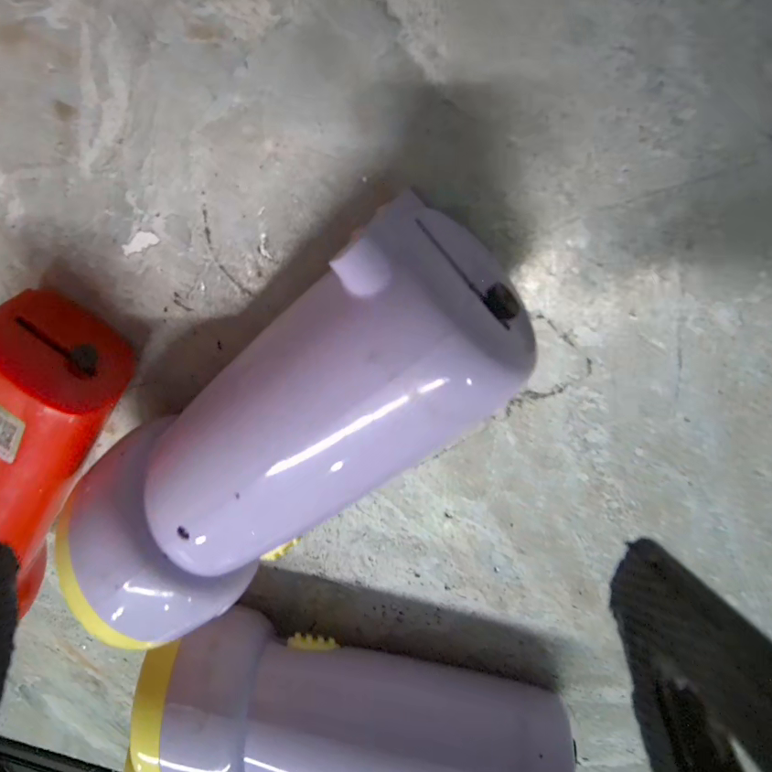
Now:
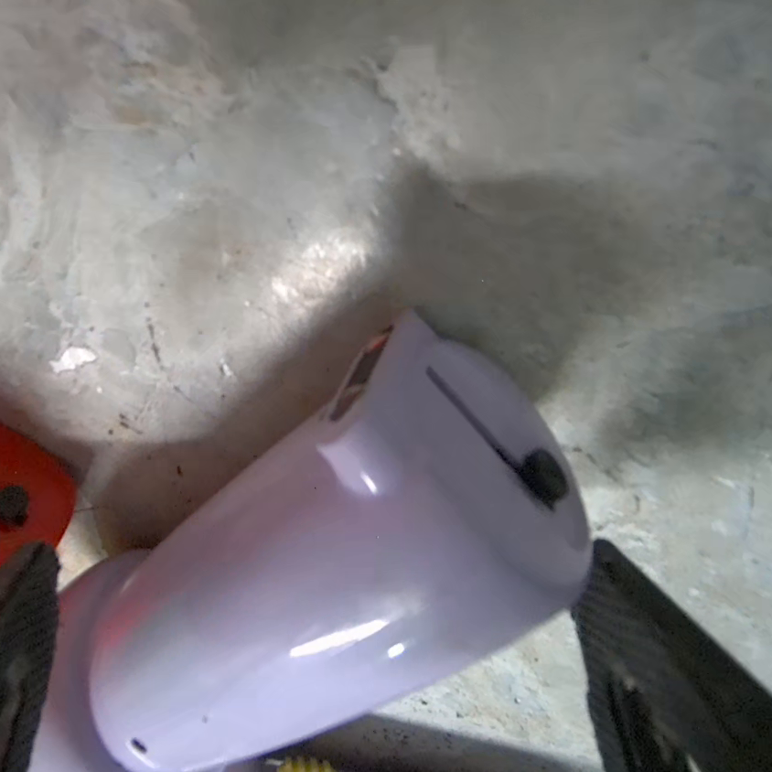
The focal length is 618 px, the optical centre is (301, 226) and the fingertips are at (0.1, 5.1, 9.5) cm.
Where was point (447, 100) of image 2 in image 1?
[437, 17]
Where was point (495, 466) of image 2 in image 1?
[466, 292]
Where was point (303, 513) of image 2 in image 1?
[319, 322]
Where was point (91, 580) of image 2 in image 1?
[138, 435]
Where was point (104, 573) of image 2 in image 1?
[148, 428]
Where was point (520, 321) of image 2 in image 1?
[494, 201]
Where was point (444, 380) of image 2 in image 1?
[429, 230]
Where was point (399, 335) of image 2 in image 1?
[396, 200]
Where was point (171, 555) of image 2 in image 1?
[210, 393]
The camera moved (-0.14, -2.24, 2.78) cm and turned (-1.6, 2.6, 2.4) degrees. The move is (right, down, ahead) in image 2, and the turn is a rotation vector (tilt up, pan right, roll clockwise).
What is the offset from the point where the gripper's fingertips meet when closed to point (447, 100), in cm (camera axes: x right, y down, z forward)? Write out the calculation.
Match in image 1: (437, 17)
Lens distortion: small, but non-square pixels can throw off triangulation
Depth ≈ 7.8 cm
Right of the camera = (x − centre x) × depth ÷ focal length = (447 − 301) × 7.8 ÷ 618 = 1.8 cm
Down from the camera = (y − centre y) × depth ÷ focal length = (100 − 226) × 7.8 ÷ 618 = -1.6 cm
From the fingertips = (right, down, depth) − fingertips = (1.8, -1.6, 7.8) − (0.1, 5.1, 9.5) = (1.7, -6.7, -1.7) cm
Would closing now pinch that exact spot? no
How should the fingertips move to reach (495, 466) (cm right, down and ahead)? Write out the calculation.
Match in image 1: (466, 292)
Lens distortion: small
Without the rotation = (466, 292) rotated by (1.6, -2.6, -2.4) degrees = (438, 268)
Shift in y = 268 − 466 = -198 px
Pixels from centre = 268 − 226 = 42 px
Depth = (focal length × move down − pixels from centre × move ahead) ÷ shift = (618 × (-2.24) − 42 × 2.78) ÷ (-198) = (-1384.32 − 116.76) ÷ (-198) = -1501.08 ÷ (-198) = 7.6 cm
Right of the camera = (x − centre x) × depth ÷ focal length = (495 − 301) × 7.6 ÷ 618 = 2.4 cm
Down from the camera = (y − centre y) × depth ÷ focal length = (466 − 226) × 7.6 ÷ 618 = 3.0 cm
From the fingertips = (right, down, depth) − fingertips = (2.4, 3.0, 7.6) − (0.1, 5.1, 9.5) = (2.3, -2.1, -1.9) cm
Would closing now pinch that exact spot? no
